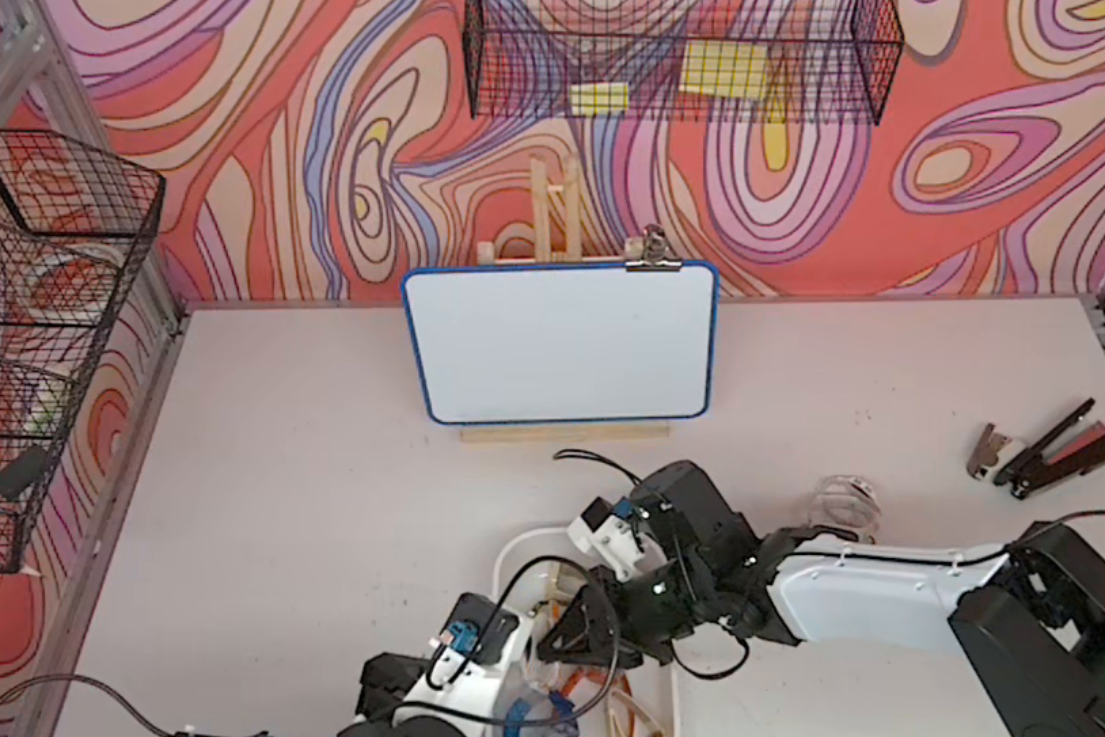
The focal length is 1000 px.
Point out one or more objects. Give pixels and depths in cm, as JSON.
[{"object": "black red pliers", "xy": [1024, 467], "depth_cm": 104.5}, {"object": "yellow sticky note", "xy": [737, 69], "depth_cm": 91.3}, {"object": "white board blue rim", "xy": [490, 345], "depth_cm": 98.8}, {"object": "black binder clip", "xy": [653, 258], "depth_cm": 90.8}, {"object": "wooden board easel", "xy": [550, 213], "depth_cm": 90.6}]
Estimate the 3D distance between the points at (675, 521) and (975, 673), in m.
0.268
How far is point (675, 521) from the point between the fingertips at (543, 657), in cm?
21.1
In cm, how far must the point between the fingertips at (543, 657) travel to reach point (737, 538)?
22.5
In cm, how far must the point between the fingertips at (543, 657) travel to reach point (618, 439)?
27.1
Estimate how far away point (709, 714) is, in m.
0.915
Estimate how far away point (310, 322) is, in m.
1.244
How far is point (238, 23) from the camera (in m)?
0.983
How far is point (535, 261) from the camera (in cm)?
93.7
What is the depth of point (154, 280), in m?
1.206
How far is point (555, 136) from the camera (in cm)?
109.4
